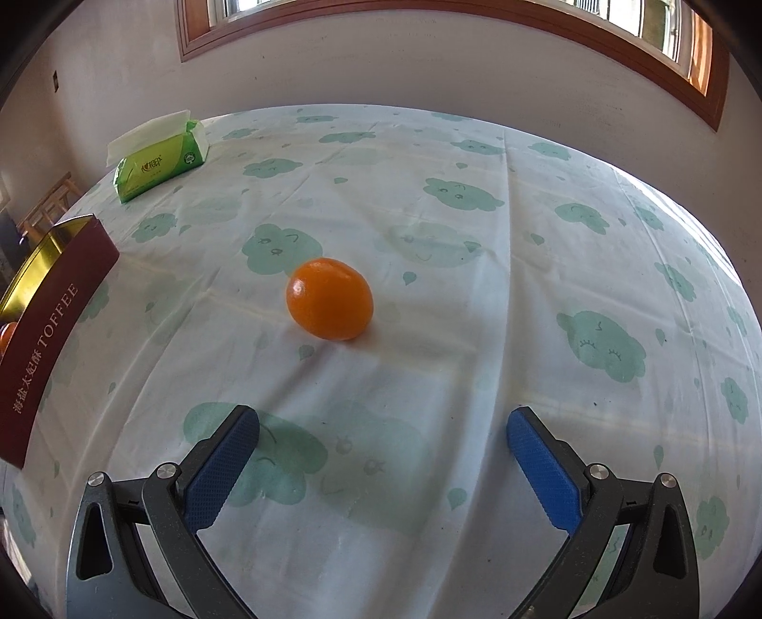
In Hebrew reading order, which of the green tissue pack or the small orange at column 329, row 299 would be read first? The small orange
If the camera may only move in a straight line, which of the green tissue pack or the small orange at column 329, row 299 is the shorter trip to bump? The small orange
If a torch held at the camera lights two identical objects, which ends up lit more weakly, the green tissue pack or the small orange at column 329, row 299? The green tissue pack
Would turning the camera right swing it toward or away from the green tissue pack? Away from
